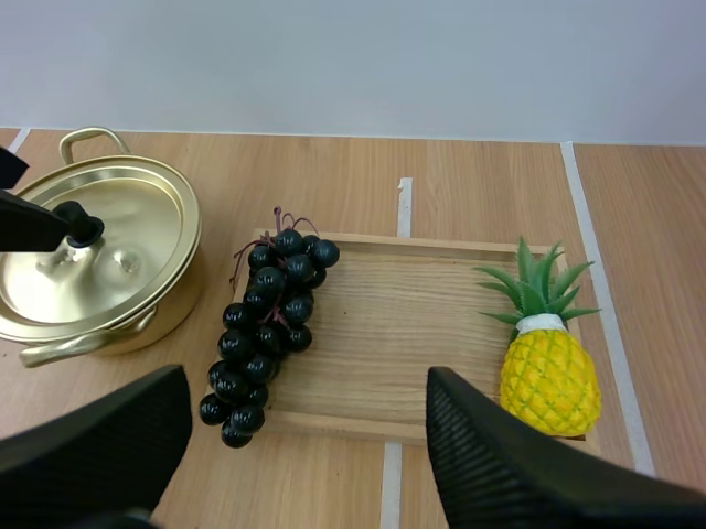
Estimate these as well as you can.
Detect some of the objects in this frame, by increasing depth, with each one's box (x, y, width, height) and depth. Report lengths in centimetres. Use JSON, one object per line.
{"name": "yellow toy pineapple", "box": [479, 238, 122, 198], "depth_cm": 25.0}
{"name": "gold metal pot", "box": [0, 128, 204, 239], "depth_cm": 29.1}
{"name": "black grape bunch", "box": [200, 207, 140, 242], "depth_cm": 29.7}
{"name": "wooden tray", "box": [265, 234, 251, 210], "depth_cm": 34.3}

